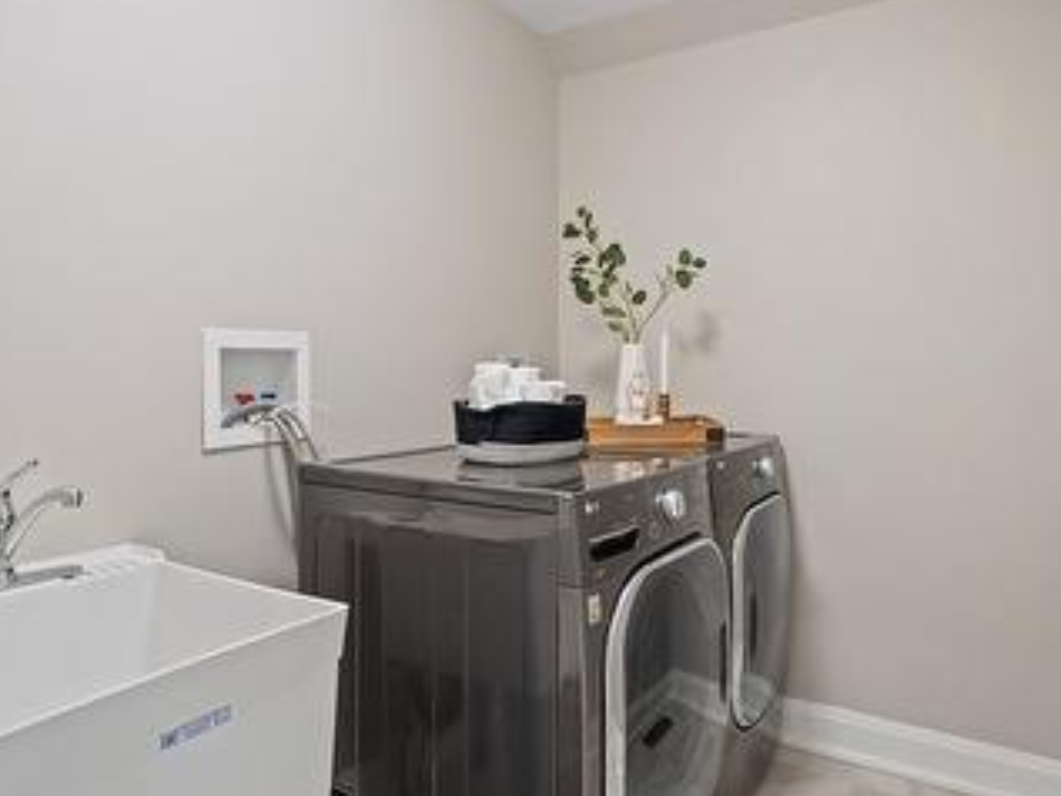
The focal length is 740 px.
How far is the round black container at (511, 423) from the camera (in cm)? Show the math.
Edges: (454, 425), (586, 418)
Physical size ≈ 29.5 cm
Size in pixels = √((586 − 454)² + (425 − 418)²) = 132 px
Depth = focal length × physical size / size in pixels = 740 × 29.5 / 132 = 165.4 cm
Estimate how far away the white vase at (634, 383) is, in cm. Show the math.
Edges: (636, 343), (633, 424)
Physical size ≈ 23.8 cm
Size in pixels = √((636 − 633)² + (424 − 343)²) = 81 px
Depth = focal length × physical size / size in pixels = 740 × 23.8 / 81 = 217.4 cm
